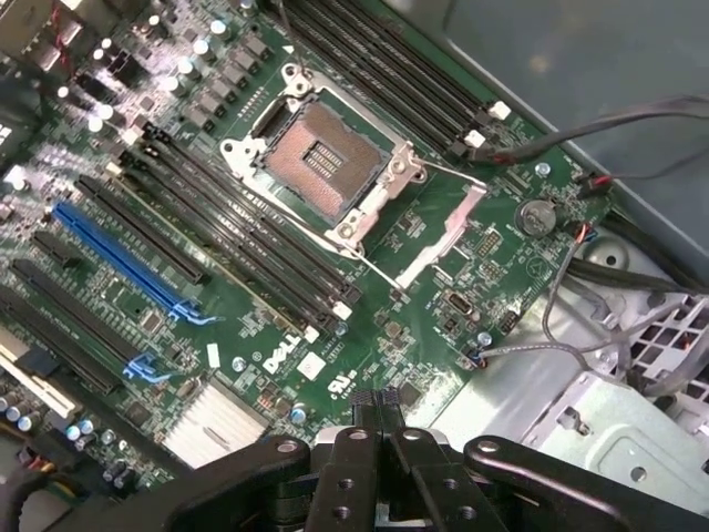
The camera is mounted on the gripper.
Measured from the camera, the spot at <617, 436> is 168 mm away.
The camera's distance to the spot at <507, 112> is greater than its distance to the spot at <530, 44> by 31 mm.
The estimated depth of the spot at <536, 509> from the camera is 90 mm.
The depth of the spot at <122, 492> is 250 mm.
The range from the camera to the spot at <115, 52> is 244 mm.
The estimated distance from the spot at <115, 52> to the spot at <530, 44> is 221 mm.
